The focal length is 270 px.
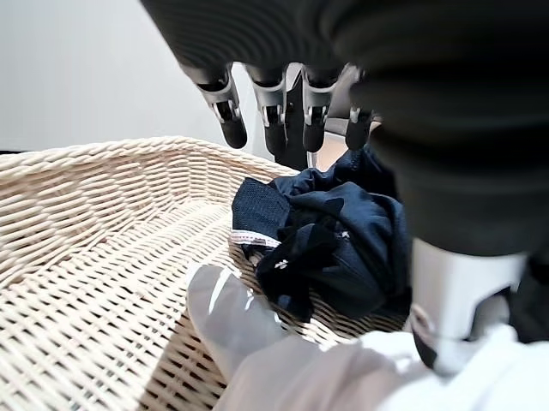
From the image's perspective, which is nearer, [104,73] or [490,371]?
[490,371]

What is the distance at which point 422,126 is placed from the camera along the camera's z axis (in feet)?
0.17

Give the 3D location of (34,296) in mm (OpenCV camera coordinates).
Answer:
(-154, 48, 168)

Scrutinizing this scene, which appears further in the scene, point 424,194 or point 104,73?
point 104,73

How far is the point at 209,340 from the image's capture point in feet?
0.50

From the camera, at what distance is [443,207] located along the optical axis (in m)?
0.06

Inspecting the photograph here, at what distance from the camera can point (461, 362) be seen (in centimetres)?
7.9

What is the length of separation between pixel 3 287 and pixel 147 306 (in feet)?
0.29

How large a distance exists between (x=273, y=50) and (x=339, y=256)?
0.460 feet

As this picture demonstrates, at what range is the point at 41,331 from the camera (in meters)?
0.15

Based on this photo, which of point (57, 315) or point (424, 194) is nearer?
point (424, 194)

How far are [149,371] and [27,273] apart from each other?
11.6cm

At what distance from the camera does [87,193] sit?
0.22m

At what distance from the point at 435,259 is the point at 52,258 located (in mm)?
242

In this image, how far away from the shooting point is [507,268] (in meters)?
0.06

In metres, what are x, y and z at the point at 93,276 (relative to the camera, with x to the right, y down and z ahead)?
(-0.135, 0.040, 0.194)

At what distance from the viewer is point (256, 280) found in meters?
0.22

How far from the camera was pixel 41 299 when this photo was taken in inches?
6.58

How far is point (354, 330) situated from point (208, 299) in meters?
0.11

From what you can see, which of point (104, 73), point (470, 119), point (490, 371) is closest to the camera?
point (470, 119)

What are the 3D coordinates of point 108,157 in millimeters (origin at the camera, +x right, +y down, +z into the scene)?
(-149, -55, 234)

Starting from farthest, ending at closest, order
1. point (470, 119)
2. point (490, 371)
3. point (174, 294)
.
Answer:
point (174, 294)
point (490, 371)
point (470, 119)

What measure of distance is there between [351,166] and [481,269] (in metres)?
0.19
